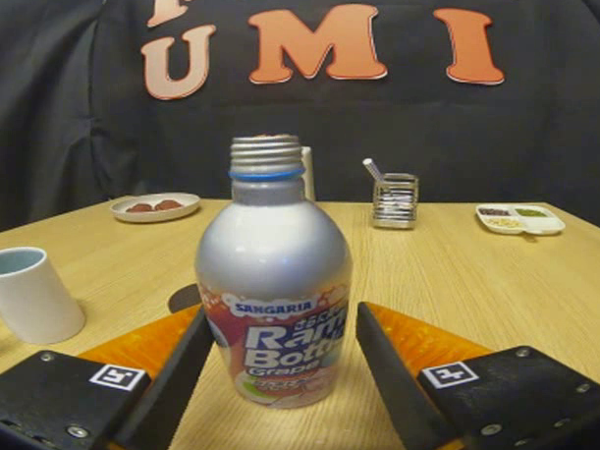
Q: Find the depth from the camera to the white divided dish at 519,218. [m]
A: Approximately 0.490m.
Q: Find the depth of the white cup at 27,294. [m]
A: Approximately 0.196m.
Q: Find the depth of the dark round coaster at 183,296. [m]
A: Approximately 0.331m.
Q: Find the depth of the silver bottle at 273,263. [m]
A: Approximately 0.118m.
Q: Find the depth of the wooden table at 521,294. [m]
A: Approximately 0.261m.
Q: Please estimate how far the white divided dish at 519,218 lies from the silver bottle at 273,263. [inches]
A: Approximately 23.6in.
